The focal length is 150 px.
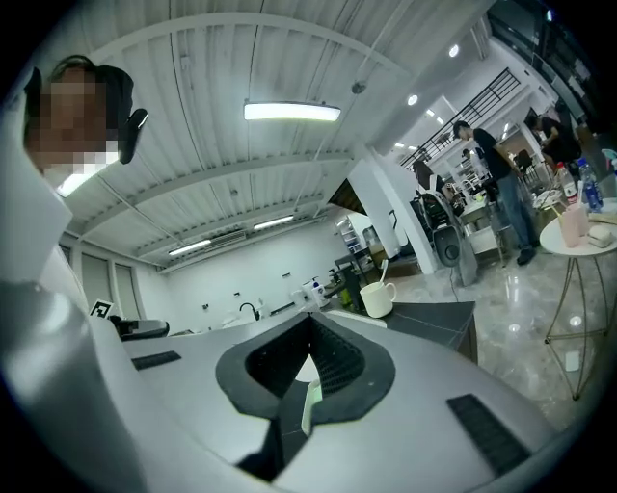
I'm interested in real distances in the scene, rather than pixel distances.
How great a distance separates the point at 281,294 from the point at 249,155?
3.842 meters

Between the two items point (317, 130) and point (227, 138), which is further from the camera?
point (317, 130)

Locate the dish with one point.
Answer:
(308,403)

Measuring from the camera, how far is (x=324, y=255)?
5082 millimetres

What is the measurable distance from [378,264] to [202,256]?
4908 mm

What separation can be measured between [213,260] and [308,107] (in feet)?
15.181

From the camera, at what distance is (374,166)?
2.333 metres

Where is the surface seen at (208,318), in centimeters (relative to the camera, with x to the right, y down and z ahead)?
(-301.6, 230.2, 352.2)

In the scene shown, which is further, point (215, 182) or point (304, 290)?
point (304, 290)

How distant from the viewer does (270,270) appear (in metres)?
4.495

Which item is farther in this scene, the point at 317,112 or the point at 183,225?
the point at 183,225

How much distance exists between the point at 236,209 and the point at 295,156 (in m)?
1.847

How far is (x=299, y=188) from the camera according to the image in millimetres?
3472

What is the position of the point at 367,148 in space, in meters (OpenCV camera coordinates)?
(1.060, -1.705, 2.331)

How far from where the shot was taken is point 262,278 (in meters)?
4.355

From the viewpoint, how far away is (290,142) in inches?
79.31

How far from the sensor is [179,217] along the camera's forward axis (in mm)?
2349

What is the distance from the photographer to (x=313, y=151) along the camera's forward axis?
2430 millimetres
